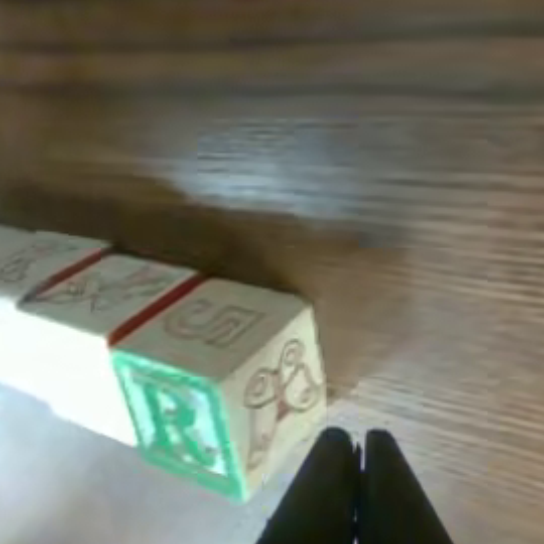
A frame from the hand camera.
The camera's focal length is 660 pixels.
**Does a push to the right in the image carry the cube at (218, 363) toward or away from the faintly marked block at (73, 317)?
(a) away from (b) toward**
(a) away from

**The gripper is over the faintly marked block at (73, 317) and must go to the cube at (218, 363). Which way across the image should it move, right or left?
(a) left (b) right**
(b) right

